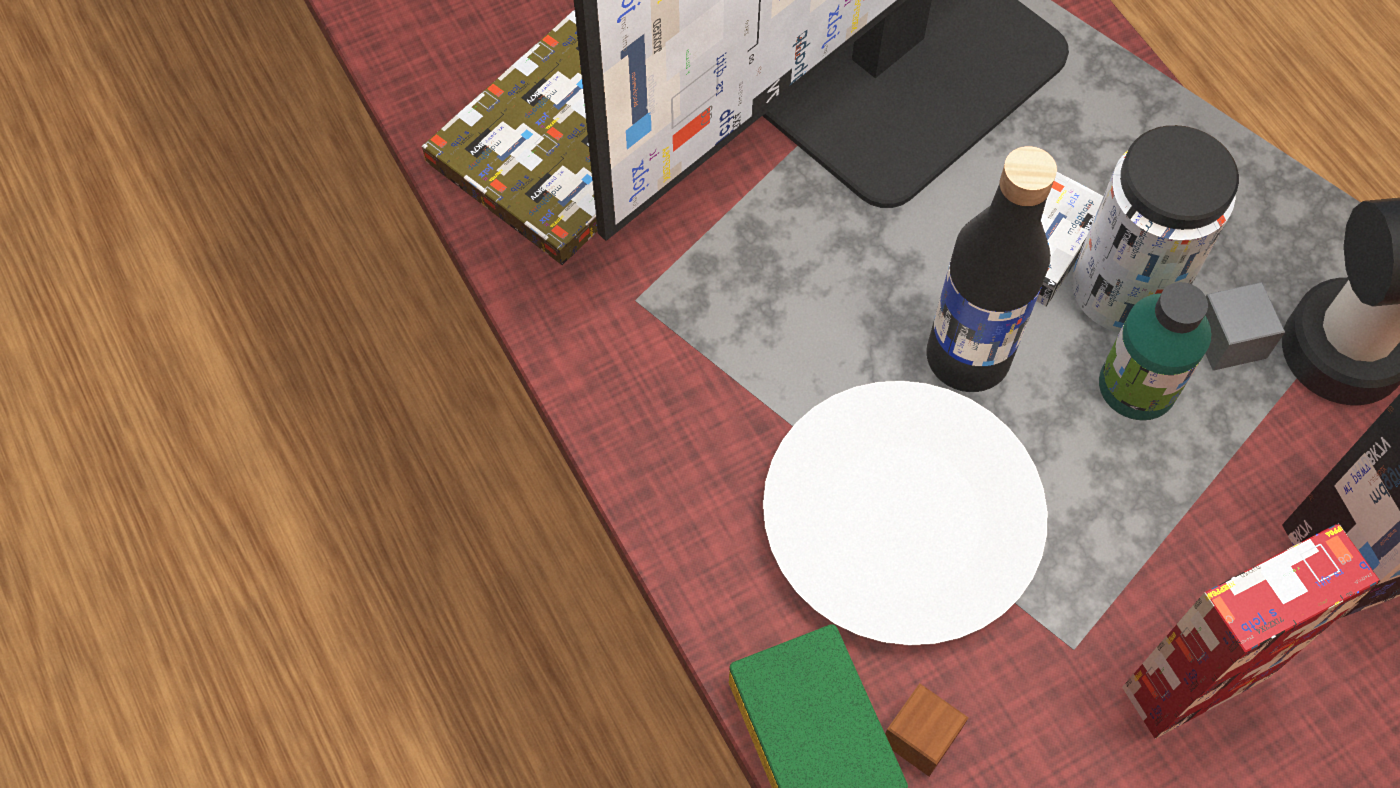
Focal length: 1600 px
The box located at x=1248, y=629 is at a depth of 84.5 centimeters.
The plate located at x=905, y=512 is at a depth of 106.8 centimeters.
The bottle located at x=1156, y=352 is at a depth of 102.8 centimeters.
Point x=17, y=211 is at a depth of 197.8 centimeters.
